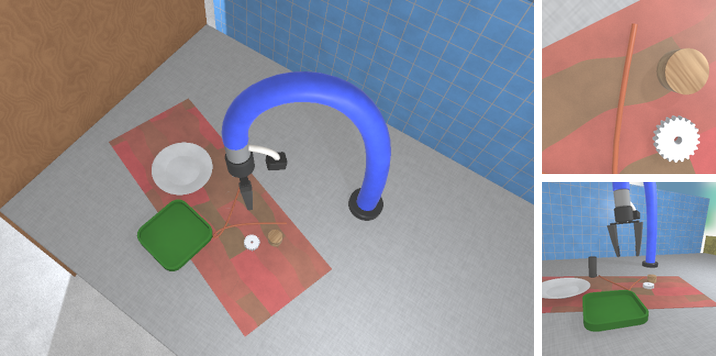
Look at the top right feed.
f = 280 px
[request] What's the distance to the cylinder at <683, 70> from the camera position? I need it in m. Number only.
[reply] 0.22
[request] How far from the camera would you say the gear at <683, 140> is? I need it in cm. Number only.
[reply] 24
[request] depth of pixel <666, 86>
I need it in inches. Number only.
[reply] 9
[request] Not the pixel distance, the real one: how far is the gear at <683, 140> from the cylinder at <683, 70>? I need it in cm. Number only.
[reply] 6
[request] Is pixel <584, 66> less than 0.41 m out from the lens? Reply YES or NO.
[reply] YES
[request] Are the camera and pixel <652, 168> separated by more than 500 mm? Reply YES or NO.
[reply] NO
